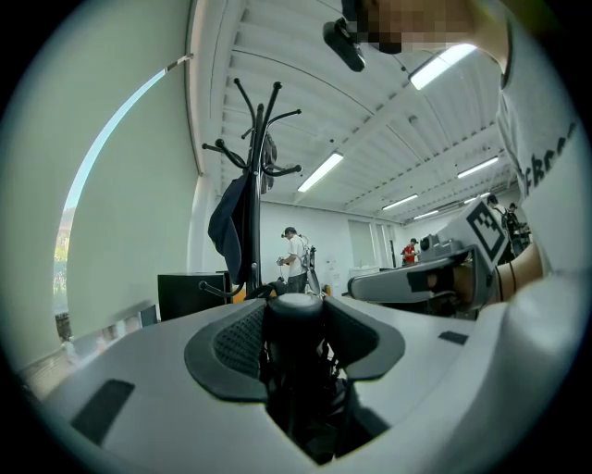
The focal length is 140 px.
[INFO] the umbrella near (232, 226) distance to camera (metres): 0.29
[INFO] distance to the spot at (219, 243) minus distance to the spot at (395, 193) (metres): -2.98
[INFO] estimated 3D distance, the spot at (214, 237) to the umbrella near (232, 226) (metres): 0.06
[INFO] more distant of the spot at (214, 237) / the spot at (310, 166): spot at (310, 166)
